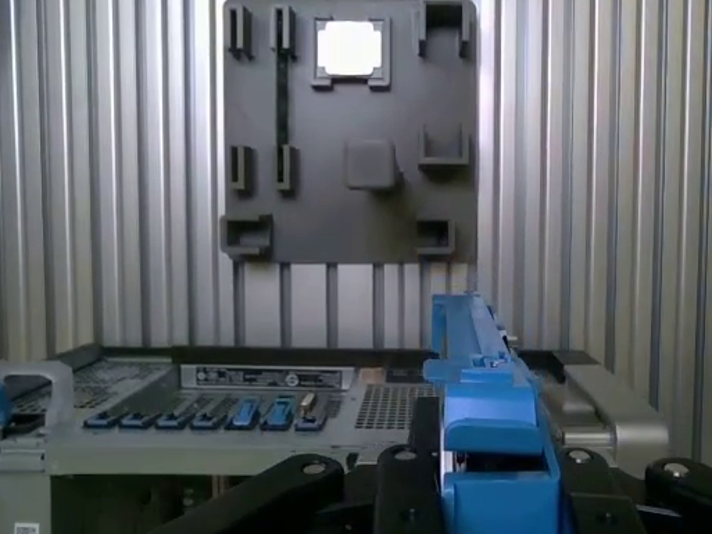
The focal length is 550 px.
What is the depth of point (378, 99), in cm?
45.2
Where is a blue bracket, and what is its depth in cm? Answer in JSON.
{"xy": [501, 515], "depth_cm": 10.2}
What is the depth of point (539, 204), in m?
0.467
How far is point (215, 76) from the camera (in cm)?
45.6
